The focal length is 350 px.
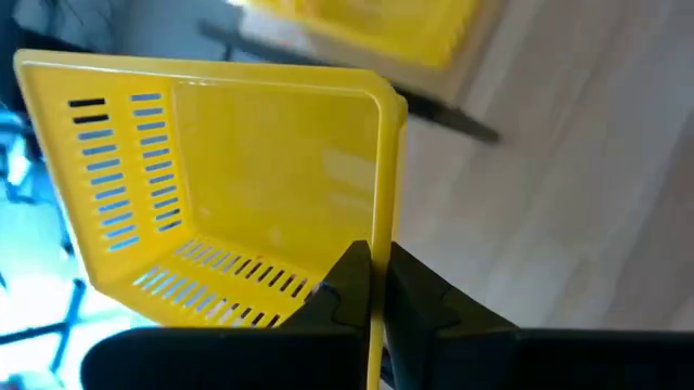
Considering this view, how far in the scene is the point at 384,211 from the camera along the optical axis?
93mm

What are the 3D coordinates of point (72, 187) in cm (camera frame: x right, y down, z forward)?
(-13.2, -0.5, 16.5)

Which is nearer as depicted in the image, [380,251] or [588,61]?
[380,251]

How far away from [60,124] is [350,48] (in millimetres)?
310

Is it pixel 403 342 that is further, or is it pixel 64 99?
pixel 64 99

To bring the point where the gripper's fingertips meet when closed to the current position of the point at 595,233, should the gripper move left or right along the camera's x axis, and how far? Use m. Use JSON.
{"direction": "right", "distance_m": 0.188}

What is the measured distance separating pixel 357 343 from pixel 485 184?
317mm

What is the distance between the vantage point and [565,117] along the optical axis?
0.965 ft

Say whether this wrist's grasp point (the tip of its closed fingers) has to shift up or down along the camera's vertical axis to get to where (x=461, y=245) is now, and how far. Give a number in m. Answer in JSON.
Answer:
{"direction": "down", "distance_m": 0.026}

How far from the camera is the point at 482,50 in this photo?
330 millimetres

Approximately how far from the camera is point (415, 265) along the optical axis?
3.40 inches

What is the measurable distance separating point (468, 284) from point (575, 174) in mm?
131

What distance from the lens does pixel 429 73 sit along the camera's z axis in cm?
35.5

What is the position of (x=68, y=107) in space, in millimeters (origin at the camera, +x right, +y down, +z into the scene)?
(-127, -41, 158)

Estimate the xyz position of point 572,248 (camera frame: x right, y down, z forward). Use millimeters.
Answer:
(184, 42, 289)

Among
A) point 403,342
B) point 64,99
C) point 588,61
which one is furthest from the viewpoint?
point 588,61

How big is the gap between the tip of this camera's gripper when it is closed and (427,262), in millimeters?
253

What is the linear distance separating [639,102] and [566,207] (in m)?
0.095

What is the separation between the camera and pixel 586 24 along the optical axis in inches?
11.37

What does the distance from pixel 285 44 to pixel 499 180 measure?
0.313m

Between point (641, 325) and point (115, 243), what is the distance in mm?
362

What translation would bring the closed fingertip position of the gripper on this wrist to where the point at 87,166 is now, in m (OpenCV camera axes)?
(-0.137, -0.035, 0.058)

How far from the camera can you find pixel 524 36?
312 millimetres

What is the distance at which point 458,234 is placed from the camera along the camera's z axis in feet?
1.098

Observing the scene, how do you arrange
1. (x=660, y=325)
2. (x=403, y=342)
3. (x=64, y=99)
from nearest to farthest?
(x=403, y=342)
(x=64, y=99)
(x=660, y=325)

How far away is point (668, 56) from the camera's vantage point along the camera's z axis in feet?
0.860

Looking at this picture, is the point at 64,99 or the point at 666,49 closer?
the point at 64,99
